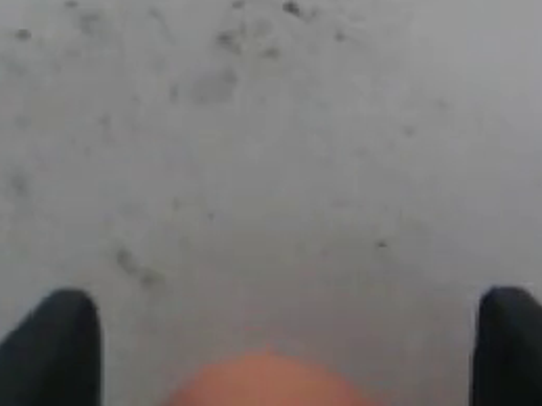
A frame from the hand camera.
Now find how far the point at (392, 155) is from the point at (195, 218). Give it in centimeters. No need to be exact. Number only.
3
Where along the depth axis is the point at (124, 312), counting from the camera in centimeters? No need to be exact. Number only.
15
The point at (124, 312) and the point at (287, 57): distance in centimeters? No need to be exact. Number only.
4
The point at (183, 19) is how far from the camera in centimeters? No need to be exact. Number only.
15
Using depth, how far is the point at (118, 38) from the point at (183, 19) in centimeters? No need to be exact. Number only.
1
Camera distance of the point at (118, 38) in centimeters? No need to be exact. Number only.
15
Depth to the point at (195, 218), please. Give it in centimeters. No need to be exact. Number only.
15
